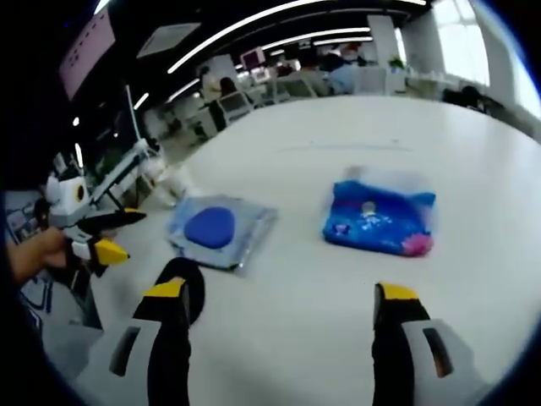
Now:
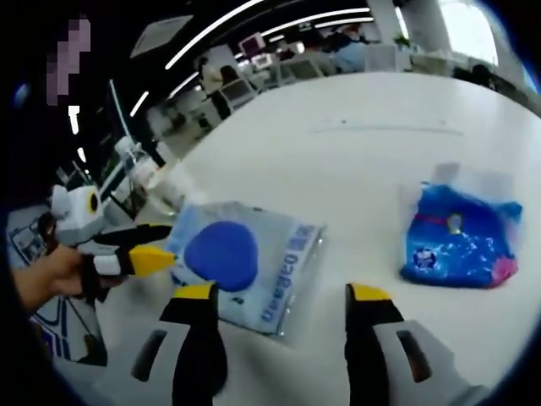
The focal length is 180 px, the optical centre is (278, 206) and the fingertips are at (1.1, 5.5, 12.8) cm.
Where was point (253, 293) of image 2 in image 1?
[227, 248]
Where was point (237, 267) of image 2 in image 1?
[220, 234]
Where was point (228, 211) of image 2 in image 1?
[218, 200]
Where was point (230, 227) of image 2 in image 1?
[218, 210]
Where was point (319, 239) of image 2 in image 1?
[274, 216]
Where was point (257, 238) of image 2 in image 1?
[236, 216]
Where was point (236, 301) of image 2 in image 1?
[216, 253]
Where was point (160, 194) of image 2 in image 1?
[167, 186]
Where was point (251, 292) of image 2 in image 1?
[227, 247]
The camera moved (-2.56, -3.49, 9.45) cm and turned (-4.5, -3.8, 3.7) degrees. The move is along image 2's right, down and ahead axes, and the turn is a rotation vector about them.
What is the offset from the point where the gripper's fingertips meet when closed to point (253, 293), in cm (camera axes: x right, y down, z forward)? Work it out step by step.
In image 1: (227, 248)
Lens distortion: too large to triangulate
Estimated depth ≈ 14.0 cm
Right of the camera ≈ -2.2 cm
Down from the camera ≈ 7.5 cm
From the fingertips = (right, down, depth) - fingertips = (-2.2, 7.5, 14.0) - (1.1, 5.5, 12.8) = (-3.3, 2.0, 1.2) cm
Is that point where the fingertips would close? no
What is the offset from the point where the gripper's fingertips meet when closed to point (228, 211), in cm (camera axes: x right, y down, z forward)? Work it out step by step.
In image 1: (218, 200)
Lens distortion: small
With the camera's turn undone = (218, 200) rotated by (4.5, 3.8, -3.7) degrees = (230, 190)
Disparity in y = 190 - 211 = -21 px
Pixels from centre = 190 - 206 = -16 px
Depth = (focal length · move down - pixels from centre · move ahead) / disparity = (180 · (-3.49) - (-16) · 9.45) / (-21) = (-628.2 - (-151.2)) / (-21) = -477 / (-21) = 22.7 cm
Right of the camera ≈ -6.5 cm
Down from the camera ≈ 0.6 cm
From the fingertips = (right, down, depth) - fingertips = (-6.5, 0.6, 22.7) - (1.1, 5.5, 12.8) = (-7.6, -4.9, 9.9) cm
Is that point where the fingertips would close? no
